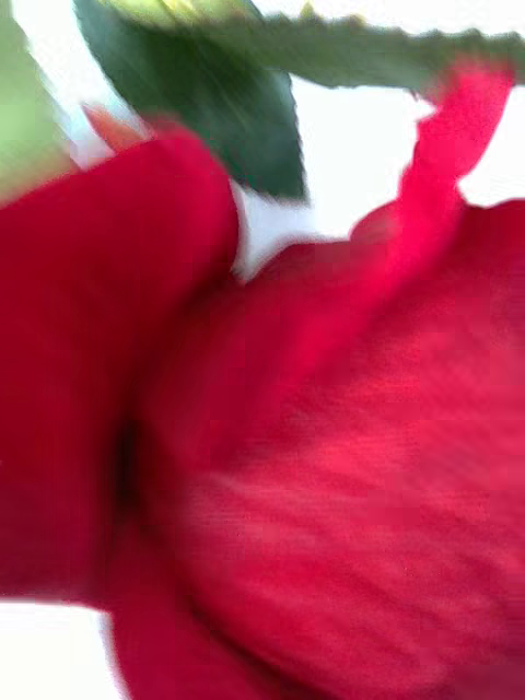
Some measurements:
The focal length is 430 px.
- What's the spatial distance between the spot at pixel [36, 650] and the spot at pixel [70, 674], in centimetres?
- 1.0 cm
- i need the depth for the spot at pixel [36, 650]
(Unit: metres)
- 0.094 m
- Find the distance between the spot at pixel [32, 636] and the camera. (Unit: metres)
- 0.093 m
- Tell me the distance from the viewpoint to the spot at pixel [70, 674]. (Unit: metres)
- 0.096 m
